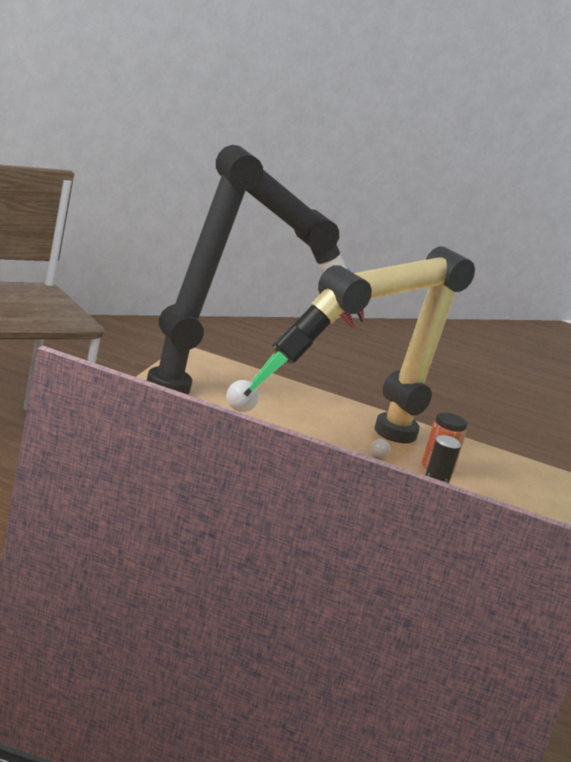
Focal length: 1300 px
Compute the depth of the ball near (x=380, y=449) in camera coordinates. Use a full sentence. The estimated depth of the ball near (x=380, y=449) from the camera is 2.84 meters.
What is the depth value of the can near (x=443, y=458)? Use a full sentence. The camera's distance to the can near (x=443, y=458) comes out to 2.67 meters.
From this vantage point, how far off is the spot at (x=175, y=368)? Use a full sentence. From where the picture was taken, the spot at (x=175, y=368) is about 2.90 meters away.
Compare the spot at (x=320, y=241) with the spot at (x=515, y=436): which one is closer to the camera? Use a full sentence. Between the spot at (x=320, y=241) and the spot at (x=515, y=436), the lens is nearest to the spot at (x=320, y=241).
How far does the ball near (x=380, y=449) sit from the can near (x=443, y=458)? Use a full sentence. Between the can near (x=443, y=458) and the ball near (x=380, y=449), the distance is 0.20 meters.
